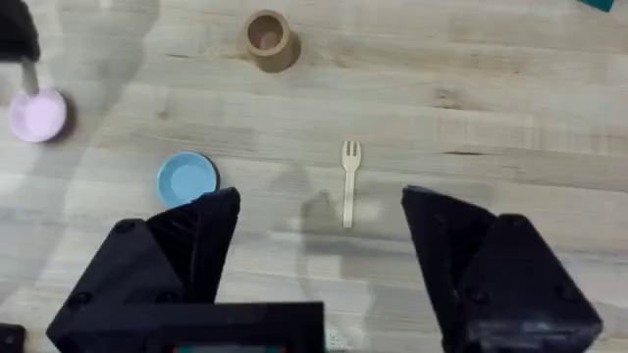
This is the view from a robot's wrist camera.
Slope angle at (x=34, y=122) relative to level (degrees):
6
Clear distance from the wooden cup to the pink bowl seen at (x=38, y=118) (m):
0.26
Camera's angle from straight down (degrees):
4
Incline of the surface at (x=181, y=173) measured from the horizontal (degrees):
3
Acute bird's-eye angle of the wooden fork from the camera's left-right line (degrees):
90
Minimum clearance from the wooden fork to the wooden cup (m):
0.12
